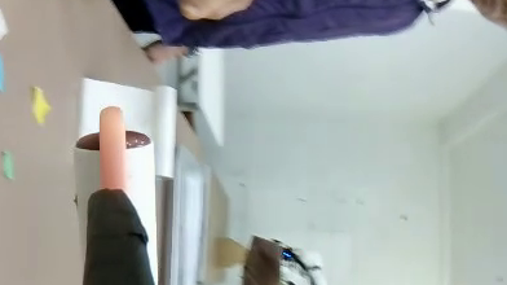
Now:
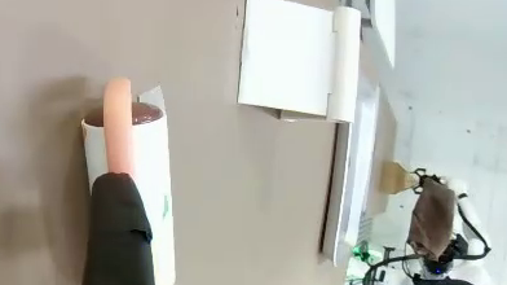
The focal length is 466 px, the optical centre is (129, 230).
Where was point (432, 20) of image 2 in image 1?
[261, 100]
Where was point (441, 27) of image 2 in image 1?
[270, 106]
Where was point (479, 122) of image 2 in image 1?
[310, 190]
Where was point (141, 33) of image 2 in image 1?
[2, 106]
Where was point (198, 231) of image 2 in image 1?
[48, 271]
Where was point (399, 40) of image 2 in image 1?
[226, 122]
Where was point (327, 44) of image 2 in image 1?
[148, 117]
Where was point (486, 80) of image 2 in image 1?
[316, 151]
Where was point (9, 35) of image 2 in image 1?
out of view
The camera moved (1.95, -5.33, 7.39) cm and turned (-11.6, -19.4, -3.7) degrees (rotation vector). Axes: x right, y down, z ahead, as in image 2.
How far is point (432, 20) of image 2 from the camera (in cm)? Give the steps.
In image 1: (261, 100)
Lens distortion: too large to triangulate
Depth ≈ 295.8 cm
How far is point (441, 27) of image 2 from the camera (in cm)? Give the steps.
In image 1: (270, 106)
Lens distortion: too large to triangulate
Depth ≈ 292.4 cm
